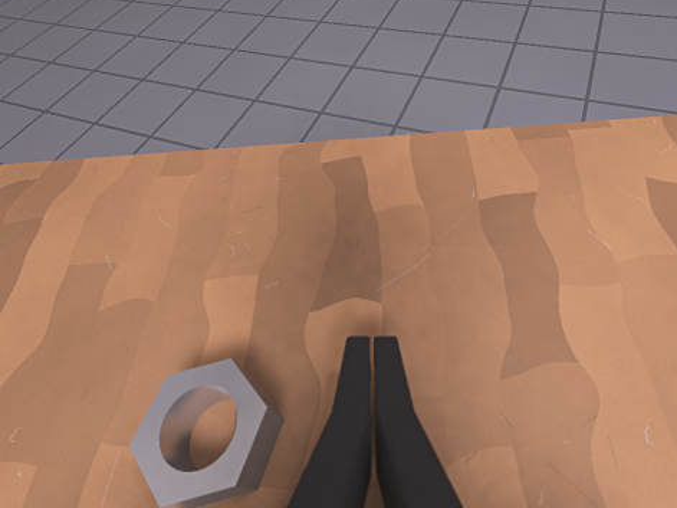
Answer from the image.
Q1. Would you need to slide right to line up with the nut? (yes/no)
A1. No.

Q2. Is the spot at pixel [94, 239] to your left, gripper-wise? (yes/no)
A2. Yes.

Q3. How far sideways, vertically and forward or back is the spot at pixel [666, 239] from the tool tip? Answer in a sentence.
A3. 10.2 centimeters to the right, 2.5 centimeters up and 3.6 centimeters forward to get there.

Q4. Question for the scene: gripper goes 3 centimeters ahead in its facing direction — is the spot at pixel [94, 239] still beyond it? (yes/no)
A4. Yes.

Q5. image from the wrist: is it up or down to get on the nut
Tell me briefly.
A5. Should be down.

